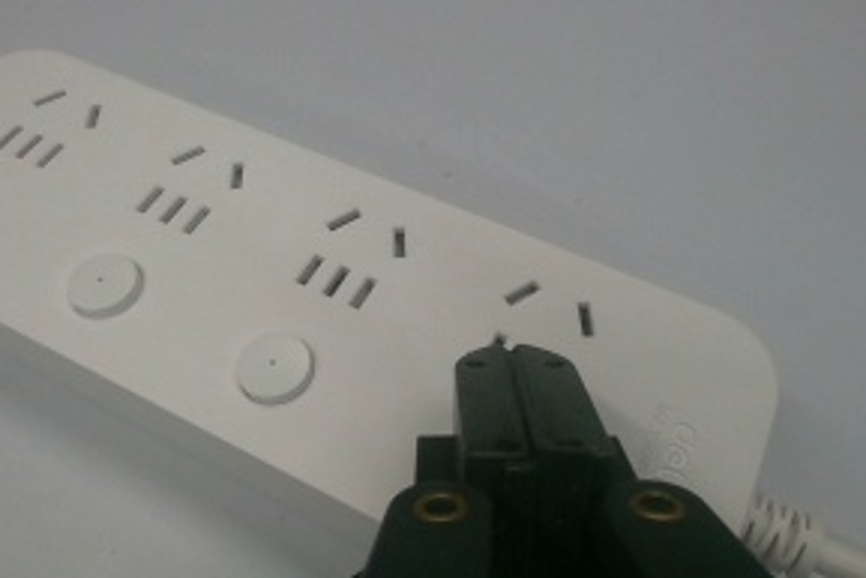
More than 4 centimeters wide: is that true of the round button at 274,363?
no

How far away does the white power strip sit from the point where this was shot, in cm? No need to be exact.
~13 centimeters

